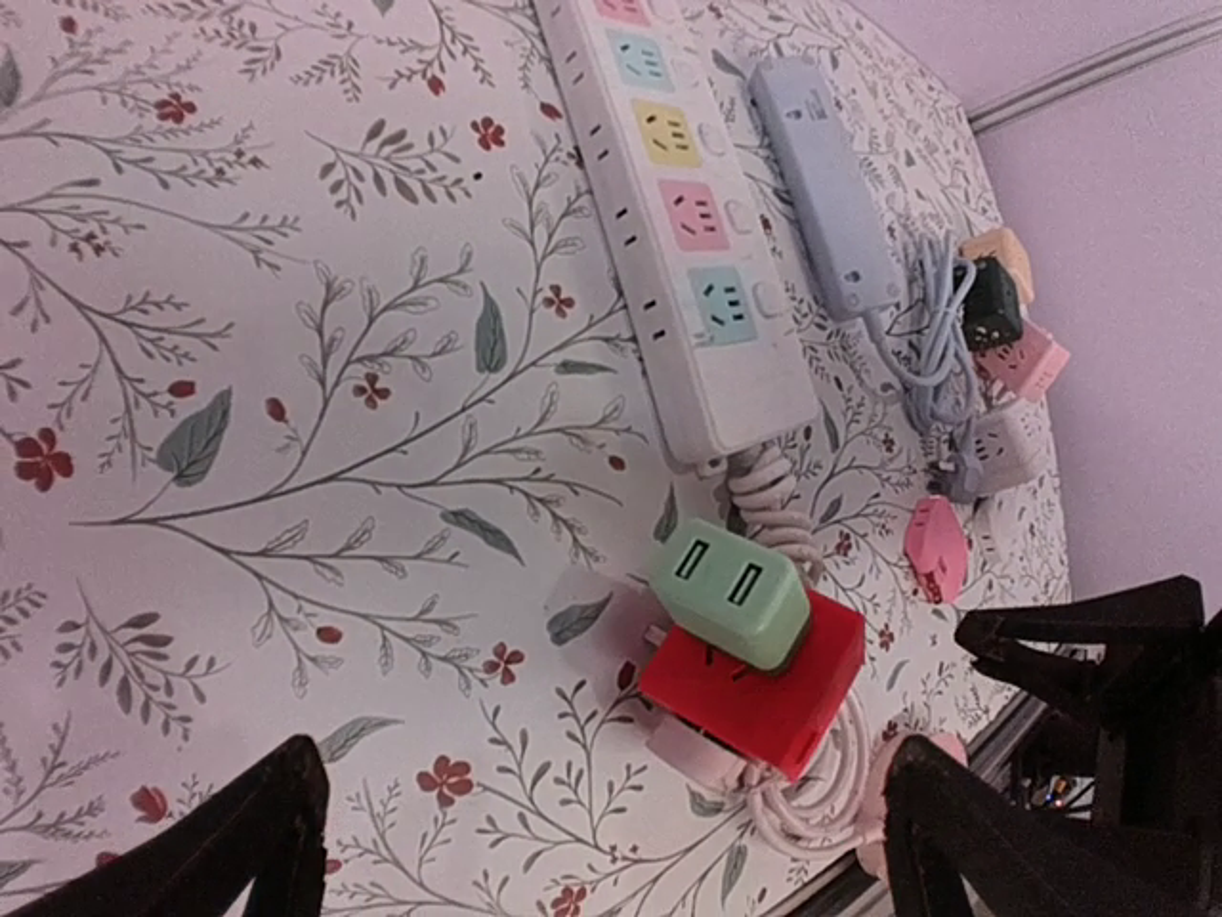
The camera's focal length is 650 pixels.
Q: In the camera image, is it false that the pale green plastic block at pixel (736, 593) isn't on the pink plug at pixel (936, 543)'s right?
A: no
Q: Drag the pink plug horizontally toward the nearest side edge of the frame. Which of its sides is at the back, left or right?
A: left
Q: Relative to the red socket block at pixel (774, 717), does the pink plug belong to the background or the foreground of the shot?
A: the background
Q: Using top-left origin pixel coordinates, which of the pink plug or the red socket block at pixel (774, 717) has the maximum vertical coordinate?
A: the red socket block
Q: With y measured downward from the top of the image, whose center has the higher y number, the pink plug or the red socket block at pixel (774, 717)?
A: the red socket block
